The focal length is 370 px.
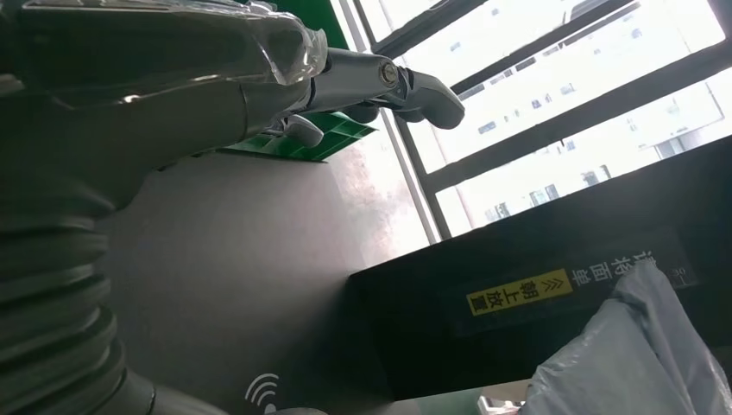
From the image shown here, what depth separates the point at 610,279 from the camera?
0.902 ft

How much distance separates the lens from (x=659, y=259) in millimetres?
261

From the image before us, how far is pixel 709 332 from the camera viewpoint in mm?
251
